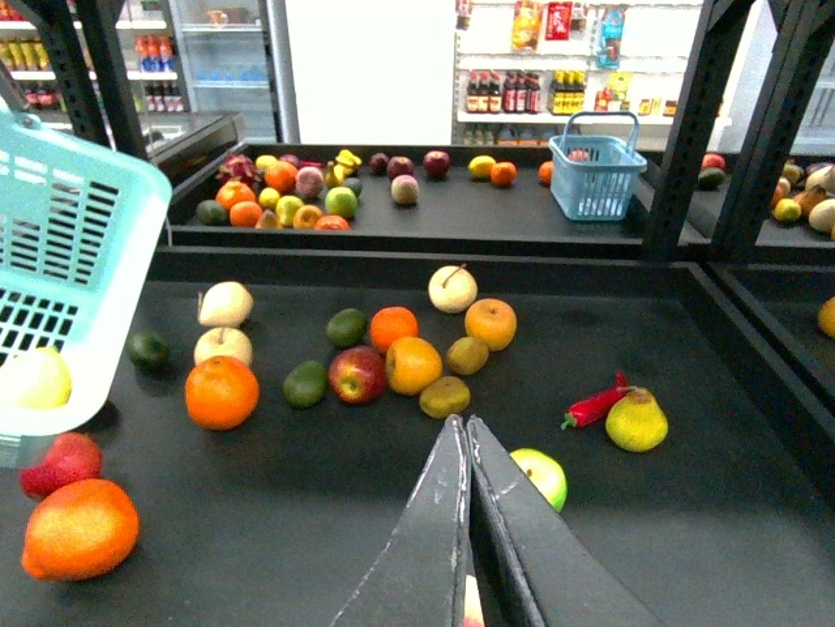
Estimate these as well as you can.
<question>Tell me whether the lemon at <35, 382> is left or right of the end effector. Answer in a sentence.</question>
<answer>That's left.</answer>
<question>Tell me whether the jaws would still fall short of the lemon at <35, 382> once pushed 50 centimetres along their axis. Write 1 for yes and 0 for no.</question>
<answer>0</answer>
